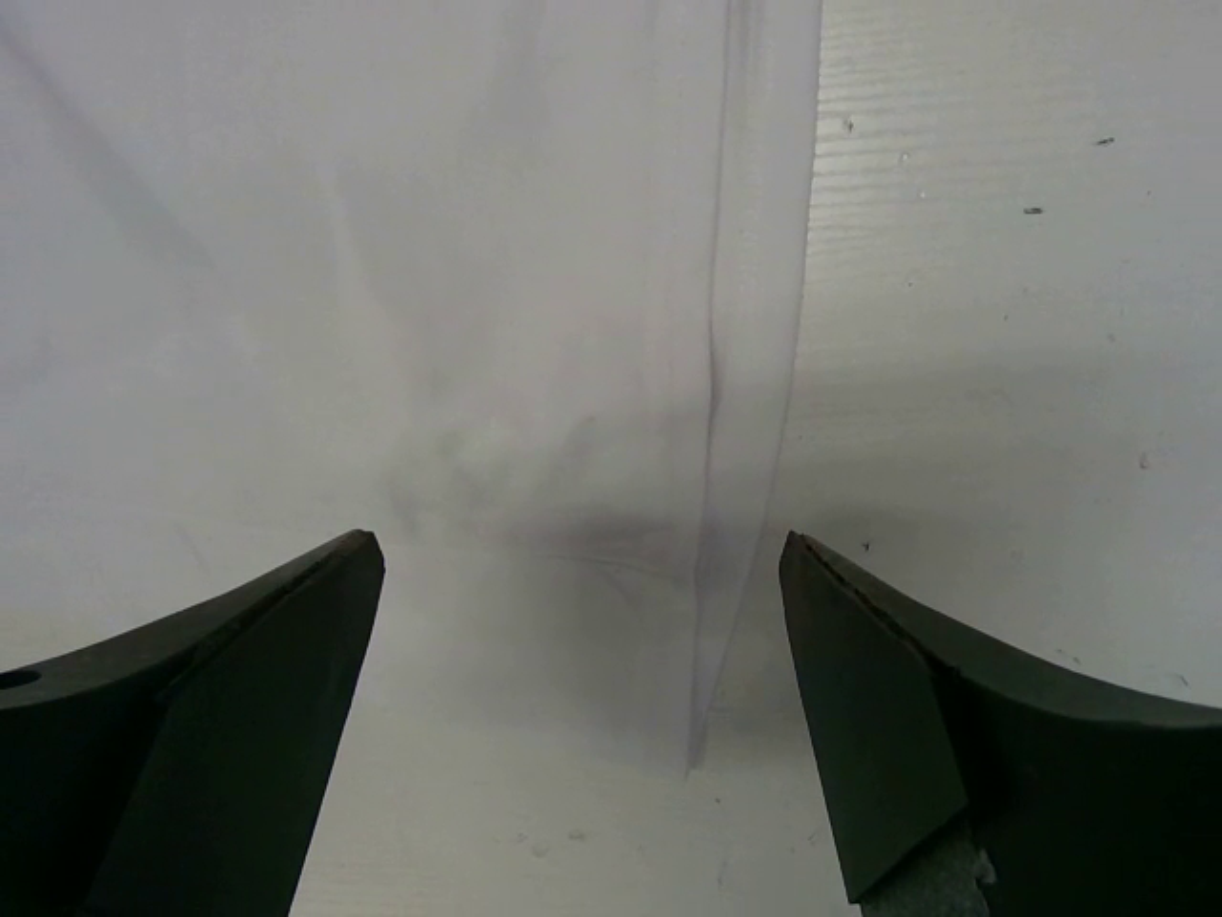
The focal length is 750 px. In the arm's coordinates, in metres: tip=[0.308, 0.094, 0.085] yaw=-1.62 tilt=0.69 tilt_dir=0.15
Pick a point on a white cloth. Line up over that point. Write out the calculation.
White cloth: pixel (430, 276)
Going straight down, the gripper lands at: (632, 473)
Gap right in the image ≈ -0.060 m
Gap up in the image ≈ 0.057 m
Image right, in the arm's axes = (cos(yaw), sin(yaw)) = (cos(-1.62), sin(-1.62)) = (-0.049, -0.999)
Image up, in the arm's axes = (-sin(yaw), cos(yaw)) = (0.999, -0.049)
Move = gap right * image right + gap up * image up = -0.060 * (-0.049, -0.999) + 0.057 * (0.999, -0.049) = (0.060, 0.057) m
New position = tip + move = (0.308, 0.094) + (0.060, 0.057) = (0.368, 0.151) m
Distance to move = sqrt(0.060^2 + 0.057^2) = 0.083 m
Lined up to begin with (within 0.02 m)? 0.083 >= 0.02, so no
